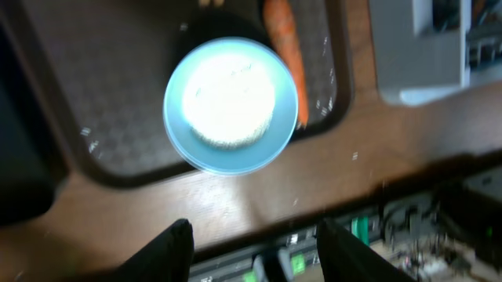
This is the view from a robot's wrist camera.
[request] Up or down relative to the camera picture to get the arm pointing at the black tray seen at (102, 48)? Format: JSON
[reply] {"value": "up"}
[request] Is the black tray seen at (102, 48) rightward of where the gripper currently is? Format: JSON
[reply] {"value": false}
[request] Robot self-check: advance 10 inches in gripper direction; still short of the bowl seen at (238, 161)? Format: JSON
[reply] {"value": false}
